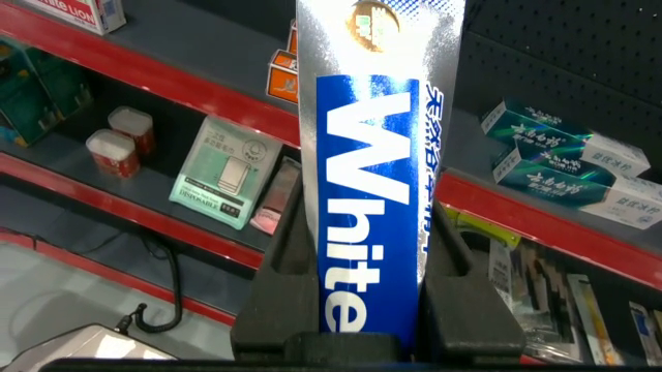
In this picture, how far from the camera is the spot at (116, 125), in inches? Roughly 30.3 inches.
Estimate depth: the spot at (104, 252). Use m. Roughly 1.015 metres.
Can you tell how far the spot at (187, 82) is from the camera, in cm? Roughly 41.7 centimetres.
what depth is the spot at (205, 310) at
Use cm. Roughly 102.0 centimetres.
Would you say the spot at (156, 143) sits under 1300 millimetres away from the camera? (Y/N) Y.
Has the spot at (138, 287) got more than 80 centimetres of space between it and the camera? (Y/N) Y.
